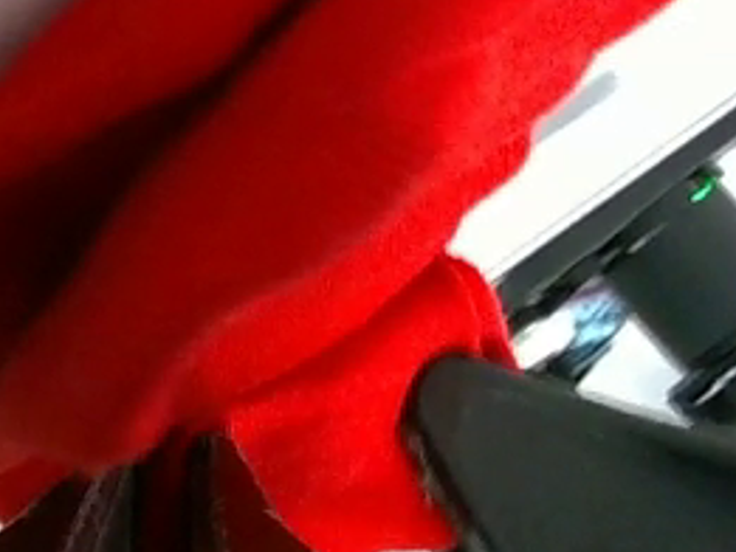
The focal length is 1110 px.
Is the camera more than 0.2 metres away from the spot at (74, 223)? no
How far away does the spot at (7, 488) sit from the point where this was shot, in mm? It's roughly 134 millimetres from the lens.
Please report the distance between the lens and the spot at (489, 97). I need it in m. 0.121 metres.
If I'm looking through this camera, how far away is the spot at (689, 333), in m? Estimated at 0.455 metres.
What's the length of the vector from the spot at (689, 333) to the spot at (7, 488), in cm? Somewhere around 36.4 centimetres.
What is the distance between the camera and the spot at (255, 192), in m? 0.112 metres.
